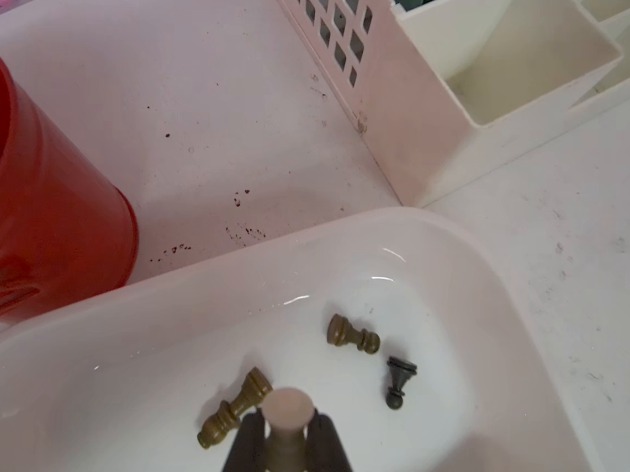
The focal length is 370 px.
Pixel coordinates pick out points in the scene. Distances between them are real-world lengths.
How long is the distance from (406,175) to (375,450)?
0.14m

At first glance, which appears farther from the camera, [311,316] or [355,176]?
[355,176]

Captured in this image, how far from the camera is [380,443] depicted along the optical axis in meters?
0.20

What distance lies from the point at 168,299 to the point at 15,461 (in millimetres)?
113

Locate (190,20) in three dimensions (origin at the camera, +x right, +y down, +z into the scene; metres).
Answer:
(-0.097, -0.156, 0.274)

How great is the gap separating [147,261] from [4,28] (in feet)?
0.70

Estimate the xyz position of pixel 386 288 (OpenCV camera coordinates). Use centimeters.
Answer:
(4.1, 2.9, 22.4)

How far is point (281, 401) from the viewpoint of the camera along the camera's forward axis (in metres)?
0.09

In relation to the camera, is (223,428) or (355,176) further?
(355,176)

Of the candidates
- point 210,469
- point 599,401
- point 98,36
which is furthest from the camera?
point 98,36

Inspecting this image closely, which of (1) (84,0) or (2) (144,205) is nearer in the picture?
(2) (144,205)

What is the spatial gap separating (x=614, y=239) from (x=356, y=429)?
196 millimetres

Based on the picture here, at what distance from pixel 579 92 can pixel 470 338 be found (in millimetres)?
126

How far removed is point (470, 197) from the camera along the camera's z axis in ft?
0.82

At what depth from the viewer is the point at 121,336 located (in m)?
0.18

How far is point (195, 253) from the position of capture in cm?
22.1

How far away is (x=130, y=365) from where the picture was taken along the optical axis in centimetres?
19.5

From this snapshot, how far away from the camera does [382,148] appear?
23.5 centimetres

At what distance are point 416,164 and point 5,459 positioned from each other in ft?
0.82

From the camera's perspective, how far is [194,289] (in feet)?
0.55

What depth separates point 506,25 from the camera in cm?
22.3

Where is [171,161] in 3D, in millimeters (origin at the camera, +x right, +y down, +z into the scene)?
(-96, -47, 238)

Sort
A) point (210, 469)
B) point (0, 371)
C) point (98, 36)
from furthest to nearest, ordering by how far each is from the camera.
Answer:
1. point (98, 36)
2. point (210, 469)
3. point (0, 371)
